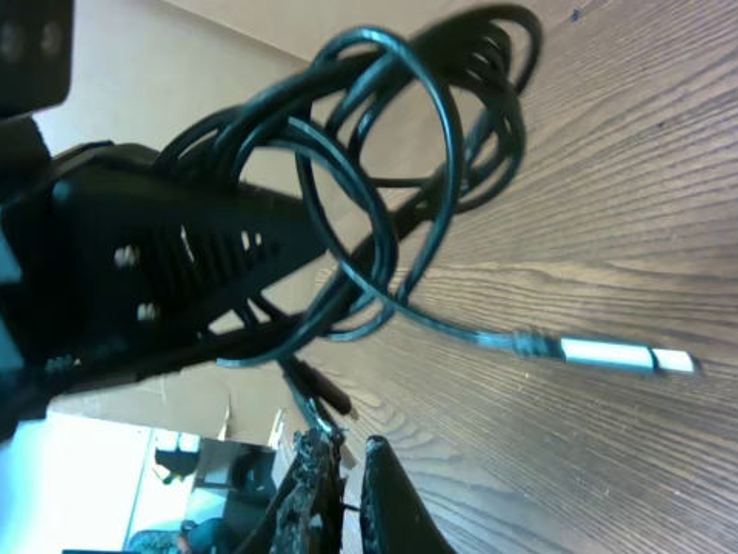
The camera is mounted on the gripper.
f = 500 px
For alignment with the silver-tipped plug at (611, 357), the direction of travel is right.
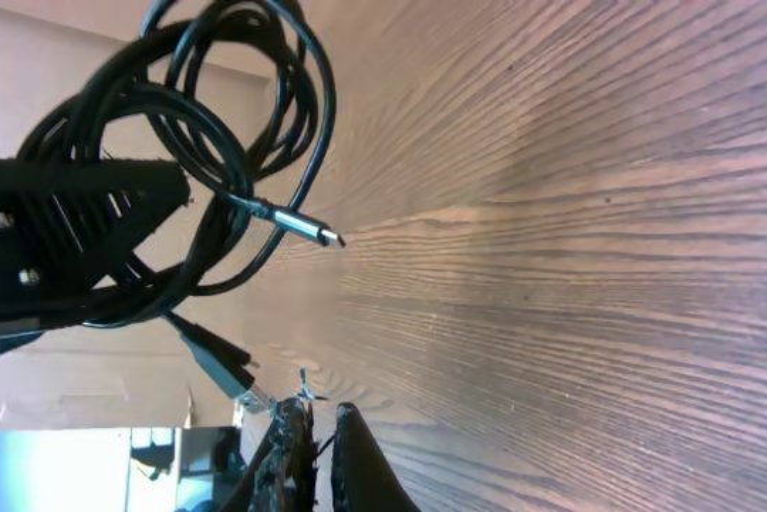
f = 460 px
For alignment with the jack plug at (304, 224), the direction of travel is left.
